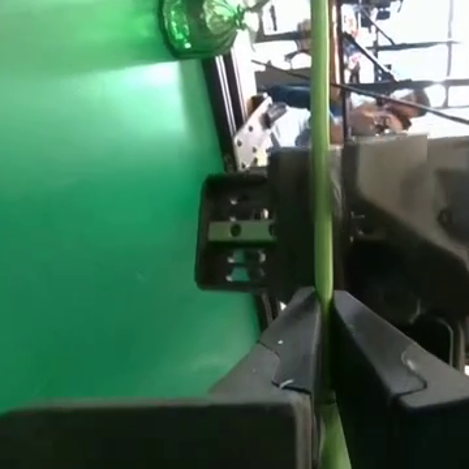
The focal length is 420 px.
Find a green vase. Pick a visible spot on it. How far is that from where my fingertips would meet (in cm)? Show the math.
Where the fingertips would meet: pixel (324, 312), depth ≈ 11.0 cm
Green vase: pixel (205, 24), depth ≈ 38.8 cm
Ahead = object depth - fingertip depth = 38.8 - 11.0 = 27.8 cm
Right of the fingertips ≈ -8.5 cm
Down from the fingertips ≈ -21.8 cm
Total distance = √(ahead² + right² + down²) = √(27.8² + (-8.5)² + (-21.8)²) = 36.3 cm
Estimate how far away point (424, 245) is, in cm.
13.5
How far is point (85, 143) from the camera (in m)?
0.289
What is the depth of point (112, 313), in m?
0.323
